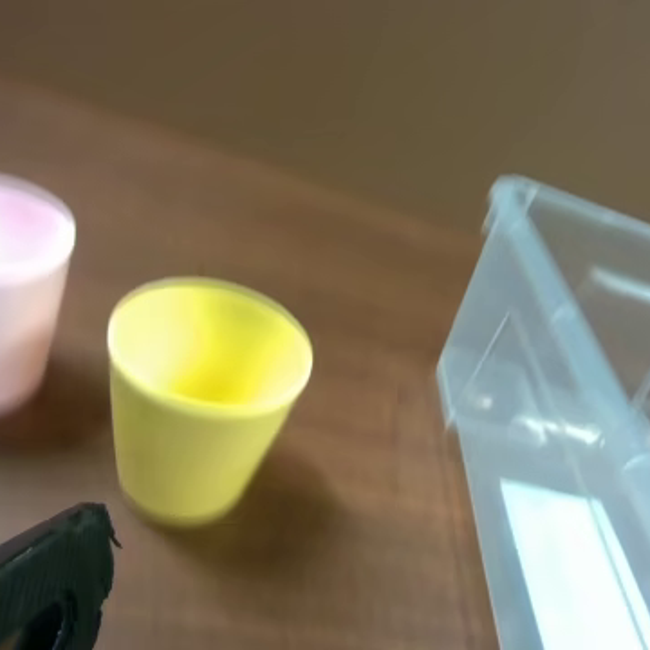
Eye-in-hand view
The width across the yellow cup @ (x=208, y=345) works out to 7cm.
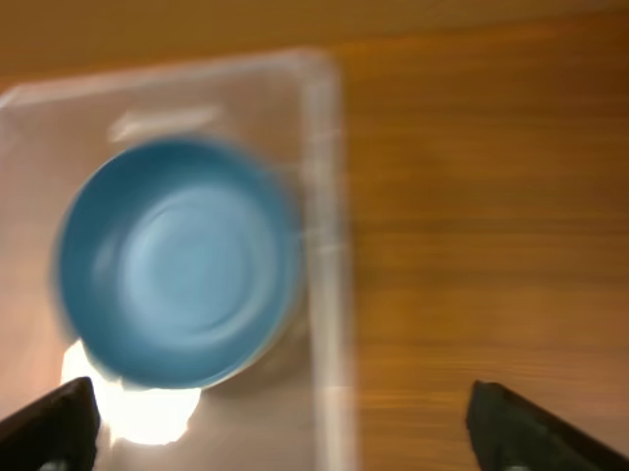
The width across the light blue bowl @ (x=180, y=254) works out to 19cm.
